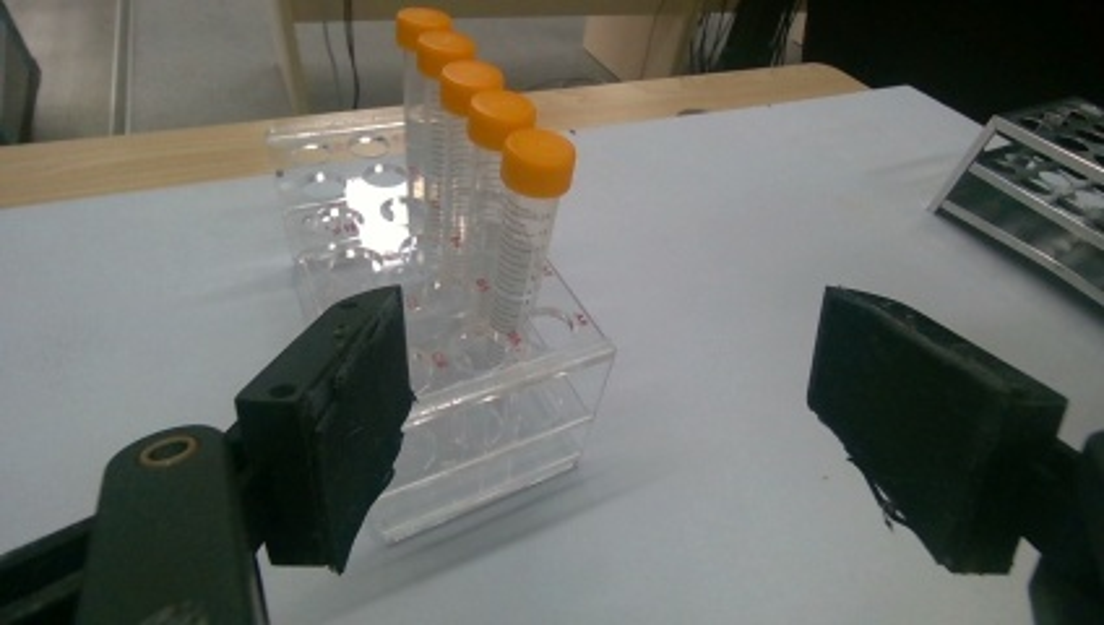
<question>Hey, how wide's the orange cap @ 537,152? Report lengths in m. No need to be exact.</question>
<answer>I'd say 0.02 m.</answer>
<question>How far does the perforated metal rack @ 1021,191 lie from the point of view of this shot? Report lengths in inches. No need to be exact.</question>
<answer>Looks like 14 in.</answer>
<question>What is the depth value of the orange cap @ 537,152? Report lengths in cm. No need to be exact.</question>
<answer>Its depth is about 16 cm.</answer>
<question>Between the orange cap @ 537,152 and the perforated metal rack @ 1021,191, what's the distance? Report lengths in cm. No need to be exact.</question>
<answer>About 36 cm, straight-line.</answer>
